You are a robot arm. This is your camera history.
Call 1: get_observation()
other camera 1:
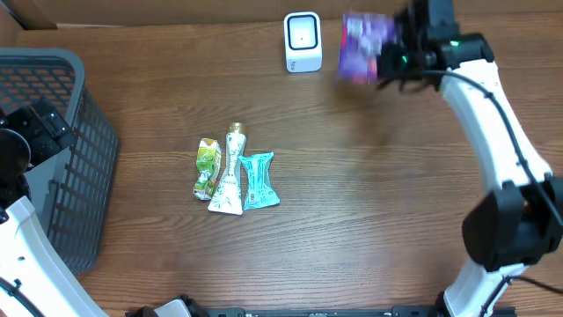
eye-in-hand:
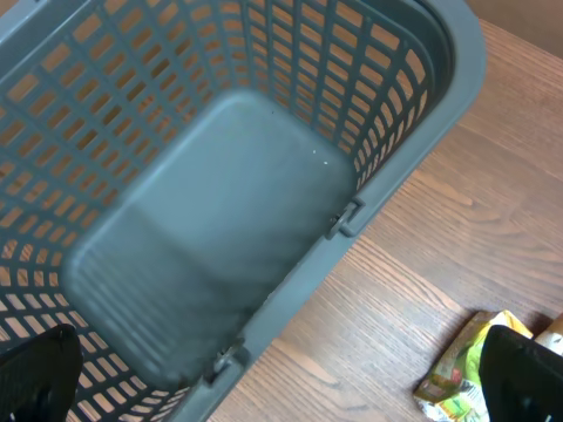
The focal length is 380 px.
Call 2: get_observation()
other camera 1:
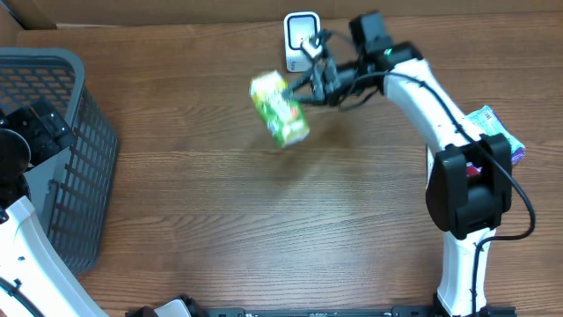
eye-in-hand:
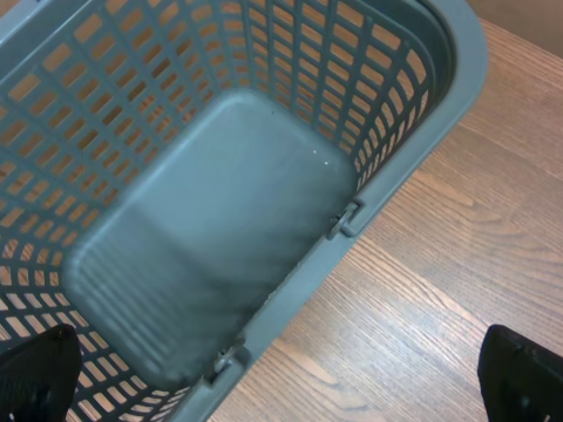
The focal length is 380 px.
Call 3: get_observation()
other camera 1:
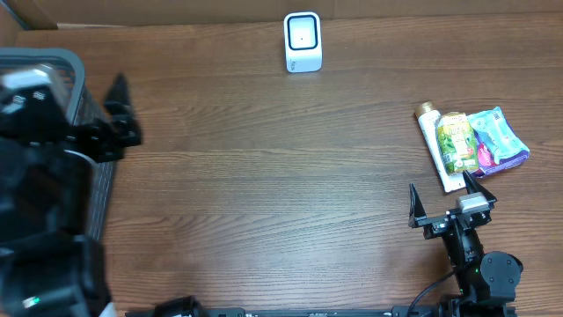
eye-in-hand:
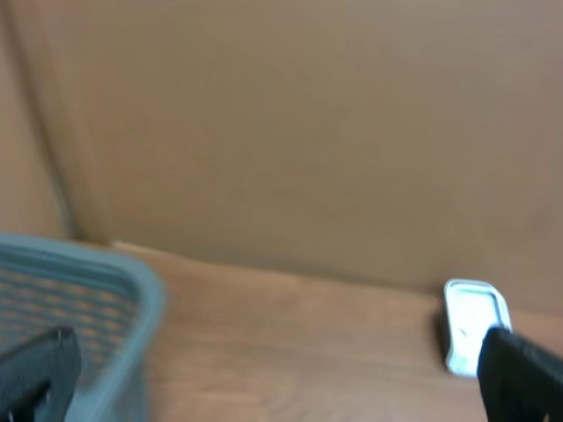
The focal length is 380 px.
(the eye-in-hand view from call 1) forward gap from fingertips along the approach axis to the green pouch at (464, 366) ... 213 mm
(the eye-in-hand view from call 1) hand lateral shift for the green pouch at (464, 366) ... 200 mm right
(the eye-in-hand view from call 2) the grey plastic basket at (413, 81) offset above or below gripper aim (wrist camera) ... 36 mm up
